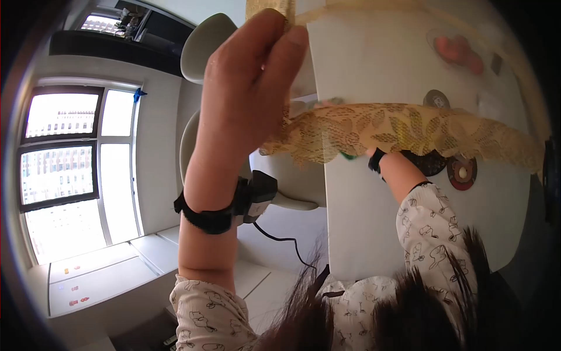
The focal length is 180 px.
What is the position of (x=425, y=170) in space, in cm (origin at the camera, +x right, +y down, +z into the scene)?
(36.1, -2.6, 34.8)

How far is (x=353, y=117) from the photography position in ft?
0.361

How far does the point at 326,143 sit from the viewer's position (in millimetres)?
121

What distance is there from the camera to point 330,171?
0.455 meters

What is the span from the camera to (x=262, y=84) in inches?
3.57

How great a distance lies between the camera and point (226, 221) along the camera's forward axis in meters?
0.175

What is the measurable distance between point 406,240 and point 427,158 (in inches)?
10.89

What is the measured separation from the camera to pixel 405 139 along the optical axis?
0.347 feet

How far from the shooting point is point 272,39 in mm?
82

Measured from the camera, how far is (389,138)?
111mm

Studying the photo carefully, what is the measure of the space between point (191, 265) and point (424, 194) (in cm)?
35.1

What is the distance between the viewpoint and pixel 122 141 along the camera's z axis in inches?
54.45

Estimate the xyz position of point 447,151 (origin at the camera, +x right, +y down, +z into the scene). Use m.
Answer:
(0.129, -0.023, 0.094)

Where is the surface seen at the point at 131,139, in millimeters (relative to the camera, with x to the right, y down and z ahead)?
(-1585, -435, 1325)
